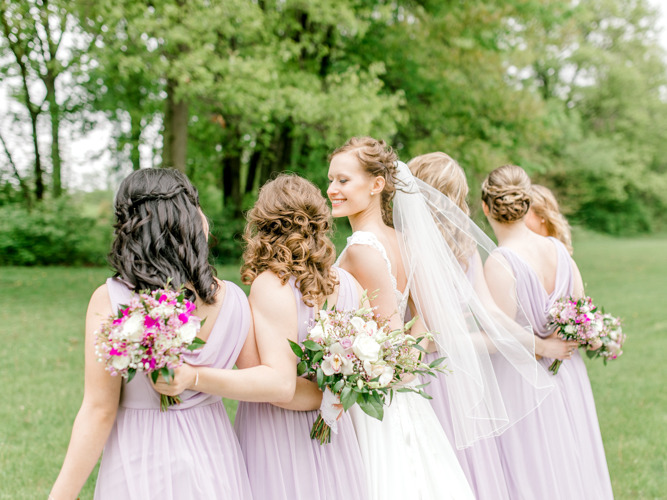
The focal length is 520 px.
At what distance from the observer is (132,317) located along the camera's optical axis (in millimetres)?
1842

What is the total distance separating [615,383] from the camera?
7.35 meters

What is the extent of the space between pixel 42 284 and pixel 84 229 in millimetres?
5065

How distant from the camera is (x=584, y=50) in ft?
112

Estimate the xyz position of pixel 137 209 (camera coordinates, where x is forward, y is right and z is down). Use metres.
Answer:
(2.20, -0.82, -0.17)

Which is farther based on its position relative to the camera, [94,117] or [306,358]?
[94,117]

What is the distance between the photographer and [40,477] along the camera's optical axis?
4.56 m

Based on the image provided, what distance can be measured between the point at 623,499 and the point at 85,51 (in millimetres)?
13872

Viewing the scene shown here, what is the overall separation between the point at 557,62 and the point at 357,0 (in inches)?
1060

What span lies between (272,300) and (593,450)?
2607 mm

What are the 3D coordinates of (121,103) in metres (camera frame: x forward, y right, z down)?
(19.18, -7.75, -5.36)

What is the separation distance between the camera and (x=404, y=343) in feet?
7.95

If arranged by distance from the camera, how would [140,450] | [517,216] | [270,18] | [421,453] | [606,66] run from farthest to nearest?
[606,66], [270,18], [517,216], [421,453], [140,450]

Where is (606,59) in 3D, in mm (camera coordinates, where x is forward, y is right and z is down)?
(34128, 18336, -12785)

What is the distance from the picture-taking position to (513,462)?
11.1ft

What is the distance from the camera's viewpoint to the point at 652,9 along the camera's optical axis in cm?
3633

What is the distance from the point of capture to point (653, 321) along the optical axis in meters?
11.1

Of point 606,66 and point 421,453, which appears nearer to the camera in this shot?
point 421,453

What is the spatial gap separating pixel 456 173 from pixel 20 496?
4.22 meters

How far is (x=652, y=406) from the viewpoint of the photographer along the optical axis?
20.9ft

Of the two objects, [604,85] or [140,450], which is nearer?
[140,450]

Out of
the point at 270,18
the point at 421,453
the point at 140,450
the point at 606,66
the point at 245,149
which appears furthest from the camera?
the point at 606,66

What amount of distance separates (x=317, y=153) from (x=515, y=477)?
15.8 metres
